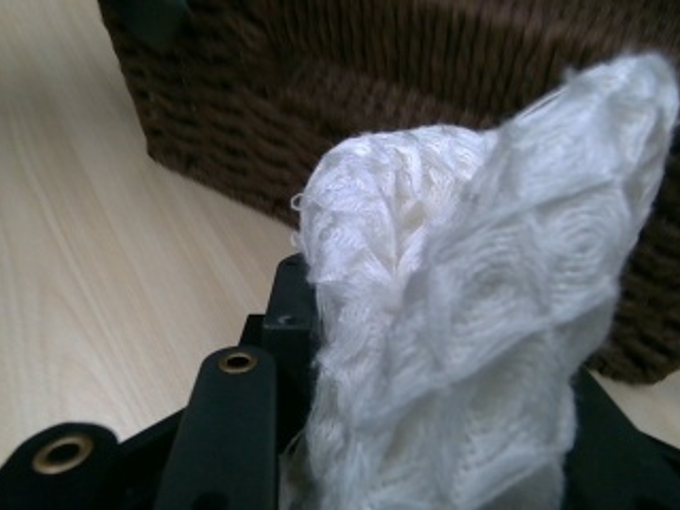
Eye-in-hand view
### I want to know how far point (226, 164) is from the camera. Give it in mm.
218

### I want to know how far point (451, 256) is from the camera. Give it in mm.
64

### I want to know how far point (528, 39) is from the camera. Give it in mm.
110

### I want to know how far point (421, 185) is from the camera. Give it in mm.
81

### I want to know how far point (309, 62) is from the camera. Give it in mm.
151

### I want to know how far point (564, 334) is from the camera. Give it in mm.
61

